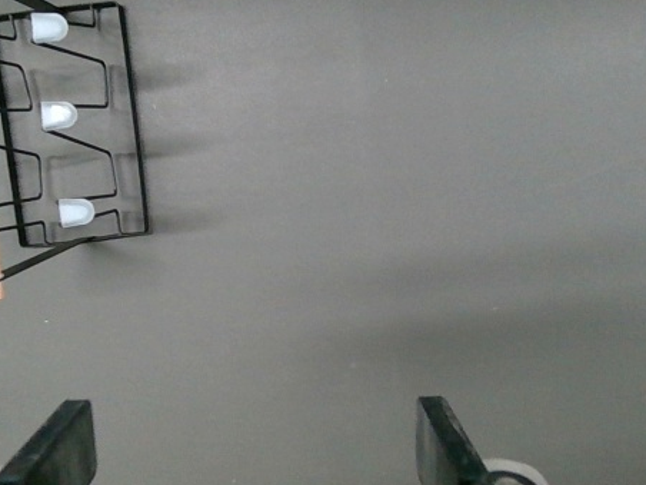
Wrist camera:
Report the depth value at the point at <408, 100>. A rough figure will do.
approx. 0.55 meters
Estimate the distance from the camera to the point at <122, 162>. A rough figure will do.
approx. 0.54 meters
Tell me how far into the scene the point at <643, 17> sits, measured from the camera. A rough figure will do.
approx. 0.54 meters
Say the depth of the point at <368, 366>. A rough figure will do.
approx. 0.59 meters
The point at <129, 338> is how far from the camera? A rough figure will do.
approx. 0.57 meters
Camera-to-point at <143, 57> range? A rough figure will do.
approx. 0.53 meters
